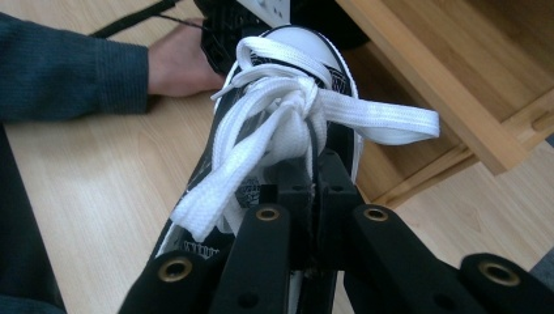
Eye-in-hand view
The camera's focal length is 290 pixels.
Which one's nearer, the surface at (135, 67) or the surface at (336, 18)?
Going with the surface at (135, 67).

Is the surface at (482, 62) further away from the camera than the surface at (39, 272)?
nope

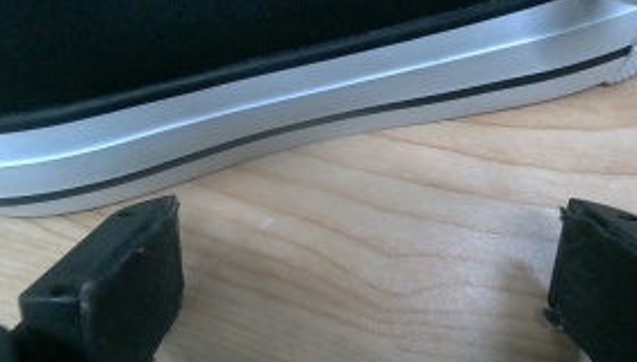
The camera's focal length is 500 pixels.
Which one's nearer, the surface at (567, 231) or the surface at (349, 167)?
Going with the surface at (567, 231).

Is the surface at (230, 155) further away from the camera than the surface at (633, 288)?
yep

